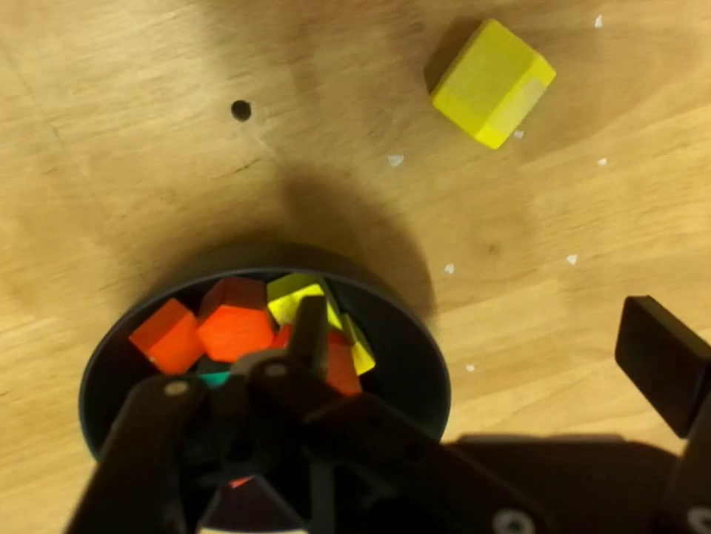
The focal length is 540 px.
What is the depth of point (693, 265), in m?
0.331
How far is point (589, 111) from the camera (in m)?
0.272
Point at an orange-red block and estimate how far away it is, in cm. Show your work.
Position in the image: (235, 332)
Edges: (198, 325), (267, 313)
Span in the image = √((267 − 198)² + (325 − 313)²) = 70 px
Real span ≈ 3.4 cm
Distance = focal length × real span / span in the image = 540 × 3.4 / 70 = 26.2 cm
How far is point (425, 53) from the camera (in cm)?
24.7
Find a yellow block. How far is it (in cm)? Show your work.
Position in the image: (364, 362)
Edges: (349, 316), (367, 371)
Span in the image = √((367 − 349)² + (371 − 316)²) = 58 px
Real span ≈ 3.2 cm
Distance = focal length × real span / span in the image = 540 × 3.2 / 58 = 29.8 cm
